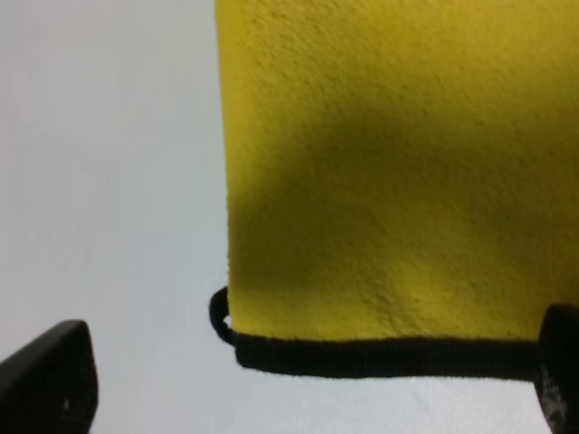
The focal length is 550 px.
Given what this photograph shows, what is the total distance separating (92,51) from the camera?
0.676 feet

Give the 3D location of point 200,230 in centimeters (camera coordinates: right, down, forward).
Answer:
(-3.2, 0.6, 19.7)

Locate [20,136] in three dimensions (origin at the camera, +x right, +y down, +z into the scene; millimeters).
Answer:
(-112, -32, 232)

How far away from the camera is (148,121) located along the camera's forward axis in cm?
19.9

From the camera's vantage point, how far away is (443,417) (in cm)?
16.2

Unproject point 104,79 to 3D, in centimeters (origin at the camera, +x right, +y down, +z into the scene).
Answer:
(-6.8, -5.0, 20.6)

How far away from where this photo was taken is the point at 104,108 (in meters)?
0.21

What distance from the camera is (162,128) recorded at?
19.7 cm

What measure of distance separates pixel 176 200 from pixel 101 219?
0.04 meters

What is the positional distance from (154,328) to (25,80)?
0.11 meters

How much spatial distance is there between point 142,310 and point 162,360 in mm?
21

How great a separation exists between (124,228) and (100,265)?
0.02 metres

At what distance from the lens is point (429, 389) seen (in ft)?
0.54

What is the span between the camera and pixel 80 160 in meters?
0.22

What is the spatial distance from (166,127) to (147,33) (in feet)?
0.11

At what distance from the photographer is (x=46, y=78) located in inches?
8.62

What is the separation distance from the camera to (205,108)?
0.19 m

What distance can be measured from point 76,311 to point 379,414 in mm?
137
